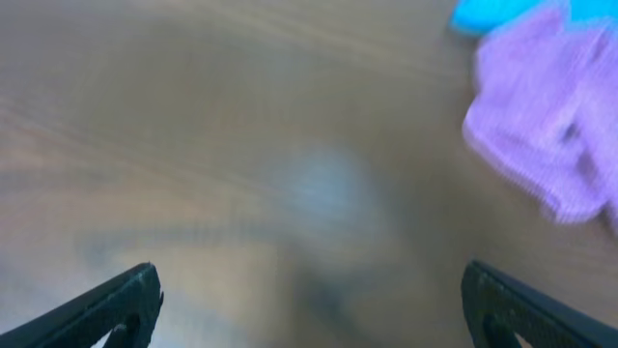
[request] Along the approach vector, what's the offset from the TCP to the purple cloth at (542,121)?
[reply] 16.8 centimeters along the approach axis.
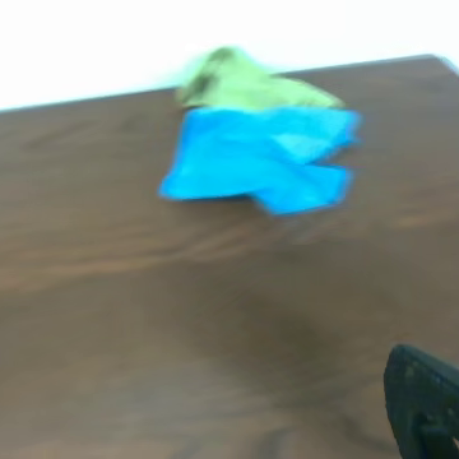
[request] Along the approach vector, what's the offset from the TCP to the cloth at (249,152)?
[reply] 41.8 centimeters along the approach axis.
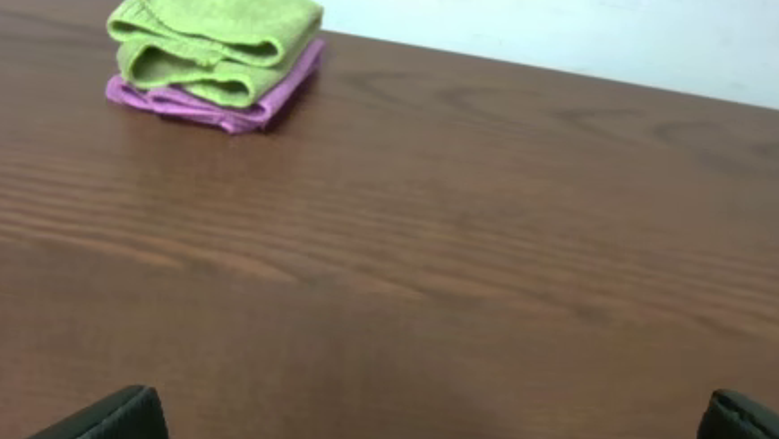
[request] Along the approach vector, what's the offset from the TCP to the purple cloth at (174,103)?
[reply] 32.7 centimeters along the approach axis.
